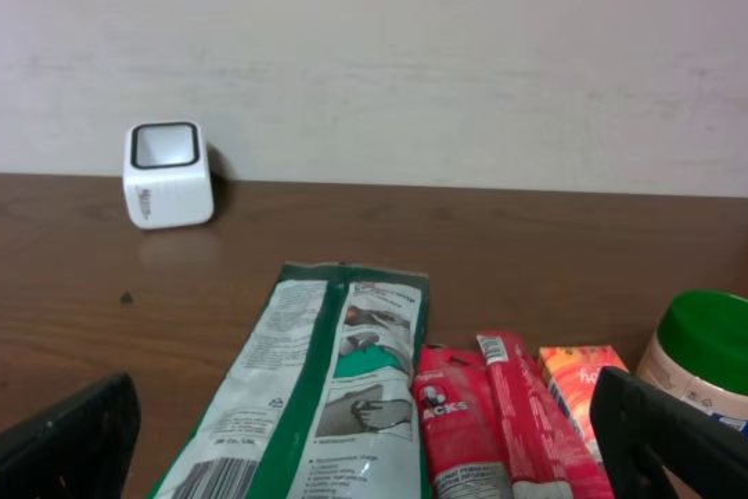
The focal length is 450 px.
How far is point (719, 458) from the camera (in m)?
0.062
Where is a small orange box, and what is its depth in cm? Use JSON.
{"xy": [582, 381], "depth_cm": 28.7}
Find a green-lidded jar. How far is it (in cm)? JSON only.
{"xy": [722, 362], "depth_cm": 24.1}
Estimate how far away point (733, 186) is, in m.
0.617
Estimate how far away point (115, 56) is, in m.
0.543
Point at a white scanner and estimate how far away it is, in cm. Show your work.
Location: (169, 175)
Opposite edges: (123, 178), (211, 170)
Apparent size = √((211 - 123)² + (178 - 170)²) = 88 px
Actual size ≈ 8.9 cm
Depth = focal length × actual size / apparent size = 450 × 8.9 / 88 = 45.5 cm
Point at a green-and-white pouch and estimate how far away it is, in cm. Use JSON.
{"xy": [315, 388], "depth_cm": 26.7}
